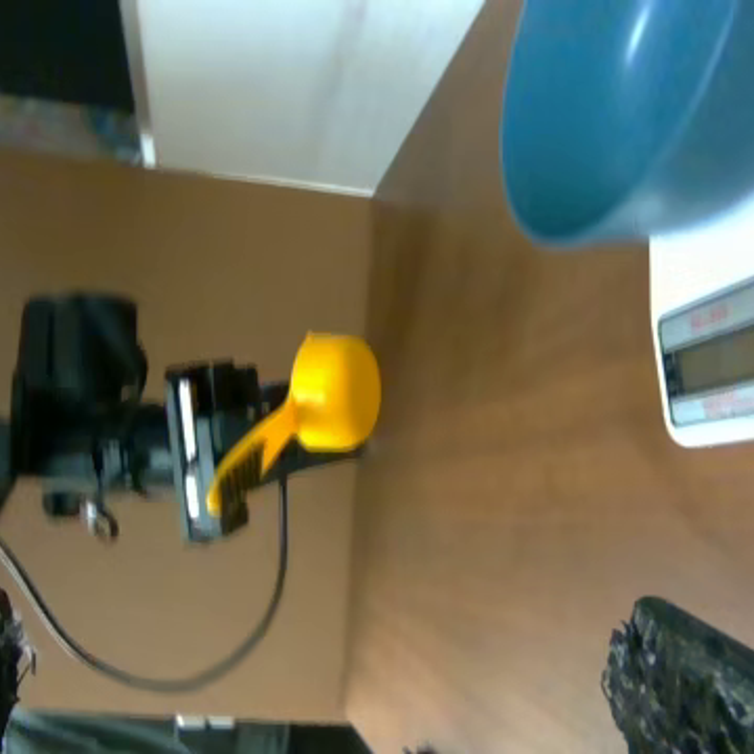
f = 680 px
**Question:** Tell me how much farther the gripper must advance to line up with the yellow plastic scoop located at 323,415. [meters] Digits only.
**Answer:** 0.238

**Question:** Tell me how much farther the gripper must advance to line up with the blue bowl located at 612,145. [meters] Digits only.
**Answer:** 0.283

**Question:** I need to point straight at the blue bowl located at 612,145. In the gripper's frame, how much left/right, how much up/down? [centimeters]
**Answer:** 14.1 right; 3.6 up

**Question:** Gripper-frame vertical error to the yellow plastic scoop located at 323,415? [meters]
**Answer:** 0.093 down

